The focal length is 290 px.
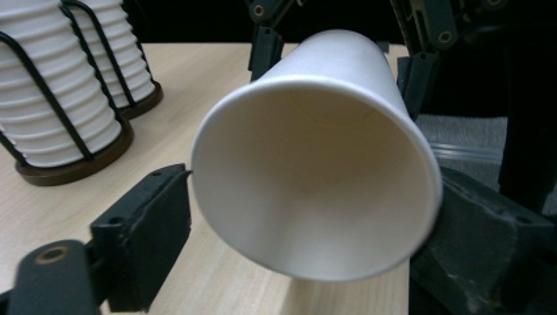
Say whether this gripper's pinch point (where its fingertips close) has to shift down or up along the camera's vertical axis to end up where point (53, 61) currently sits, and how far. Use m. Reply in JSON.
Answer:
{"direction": "up", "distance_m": 0.083}

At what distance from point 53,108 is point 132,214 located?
220 mm

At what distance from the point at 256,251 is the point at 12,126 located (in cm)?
25.5

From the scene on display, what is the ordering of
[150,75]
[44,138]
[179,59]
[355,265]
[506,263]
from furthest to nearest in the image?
[179,59] → [150,75] → [44,138] → [355,265] → [506,263]

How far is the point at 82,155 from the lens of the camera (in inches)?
10.10

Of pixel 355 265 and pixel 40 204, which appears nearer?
pixel 355 265

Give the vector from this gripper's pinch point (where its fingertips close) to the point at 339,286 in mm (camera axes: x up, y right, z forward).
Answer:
(-65, 24, 45)

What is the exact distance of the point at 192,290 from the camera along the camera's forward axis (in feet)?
0.544

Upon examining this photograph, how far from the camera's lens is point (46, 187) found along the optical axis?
257 mm

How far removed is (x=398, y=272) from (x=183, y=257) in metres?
0.132

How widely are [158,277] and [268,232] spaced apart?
0.041 m

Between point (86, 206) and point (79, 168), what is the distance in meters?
0.043

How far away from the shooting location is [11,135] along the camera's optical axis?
0.238 meters

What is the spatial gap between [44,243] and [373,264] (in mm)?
233

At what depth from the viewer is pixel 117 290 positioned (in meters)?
0.067

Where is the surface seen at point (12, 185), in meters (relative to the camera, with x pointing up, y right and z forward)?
(-0.026, -0.248, 0.264)

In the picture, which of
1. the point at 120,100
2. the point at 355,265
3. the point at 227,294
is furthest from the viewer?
the point at 120,100

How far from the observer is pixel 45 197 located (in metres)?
0.245

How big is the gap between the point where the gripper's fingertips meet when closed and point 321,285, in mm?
81

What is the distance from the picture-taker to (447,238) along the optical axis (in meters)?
0.078

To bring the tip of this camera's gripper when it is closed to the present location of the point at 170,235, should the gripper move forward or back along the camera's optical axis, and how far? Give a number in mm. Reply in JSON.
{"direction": "back", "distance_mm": 31}

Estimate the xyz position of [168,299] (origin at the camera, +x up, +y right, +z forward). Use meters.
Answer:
(-0.082, -0.063, 0.163)

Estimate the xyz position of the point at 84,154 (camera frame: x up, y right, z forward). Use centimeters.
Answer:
(0.3, -17.4, 25.4)

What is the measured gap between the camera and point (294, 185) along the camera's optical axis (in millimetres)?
133

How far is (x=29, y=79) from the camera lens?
0.211 m
